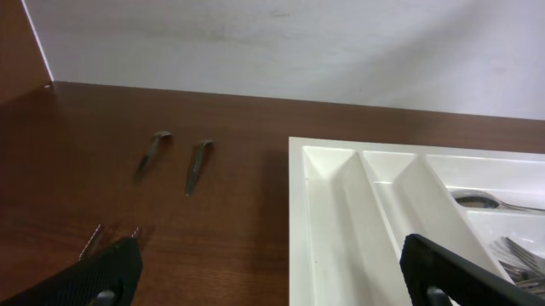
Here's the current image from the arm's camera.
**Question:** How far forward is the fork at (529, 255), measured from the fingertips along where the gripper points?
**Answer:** 142 mm.

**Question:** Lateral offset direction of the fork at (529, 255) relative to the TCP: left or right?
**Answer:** Right.

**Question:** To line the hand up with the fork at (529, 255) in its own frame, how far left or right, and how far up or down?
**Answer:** 270 mm right / 151 mm down.

